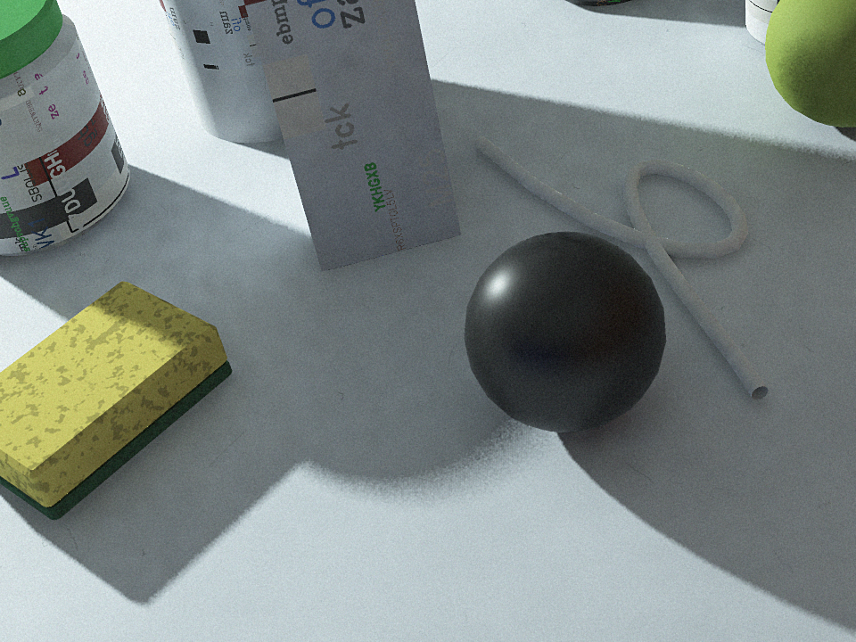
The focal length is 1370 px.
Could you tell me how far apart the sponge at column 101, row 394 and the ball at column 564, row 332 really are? 17.2cm
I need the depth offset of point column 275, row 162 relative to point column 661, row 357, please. 18.1cm
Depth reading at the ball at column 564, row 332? 42.1cm
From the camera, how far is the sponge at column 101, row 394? 48.4cm
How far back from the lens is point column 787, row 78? 54.7cm
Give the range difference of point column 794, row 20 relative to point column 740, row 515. 11.2cm
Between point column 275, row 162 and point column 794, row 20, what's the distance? 23.5cm
